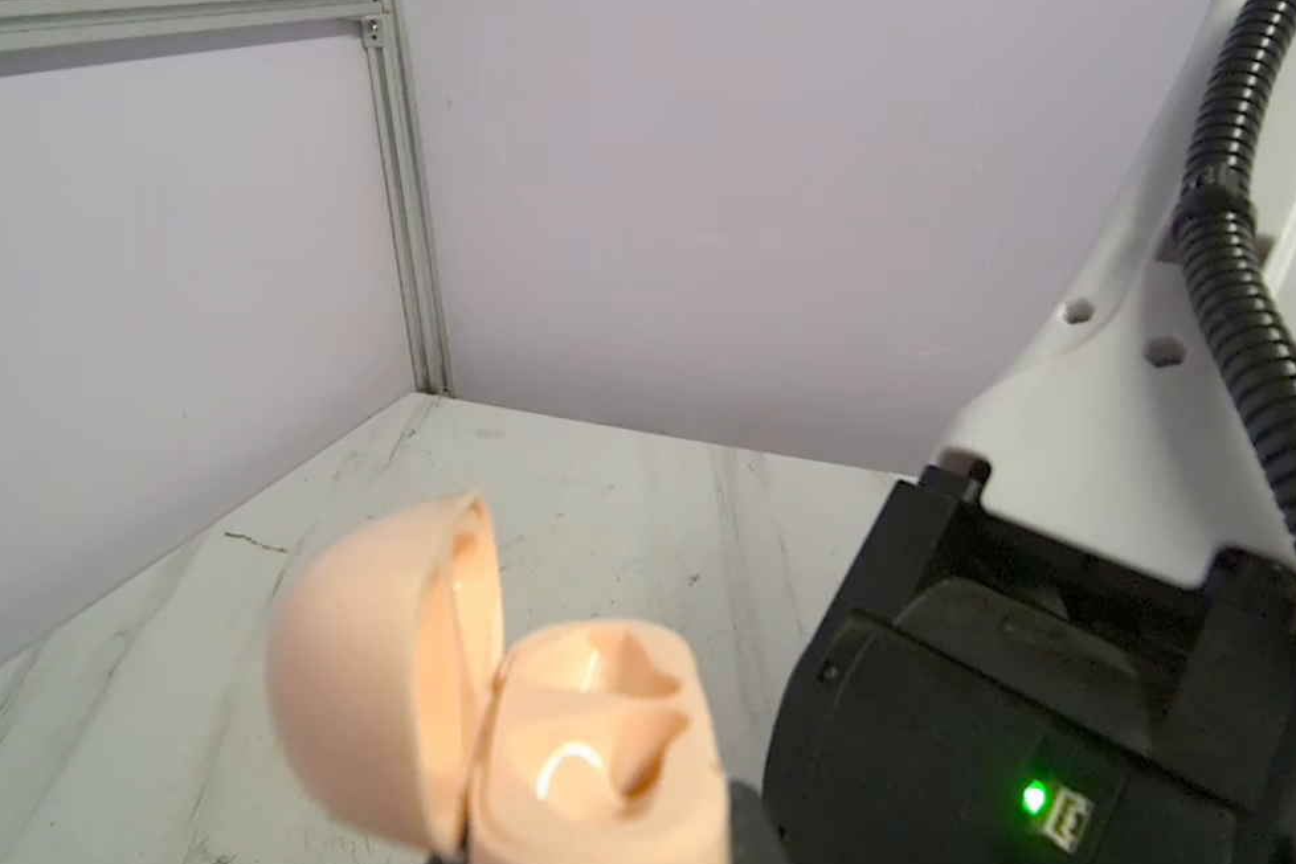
(1) I'd like to know the width of the lid. Roughly is fine. Use a full sentence.
Solution: The real-world width of the lid is close to 2 centimeters.
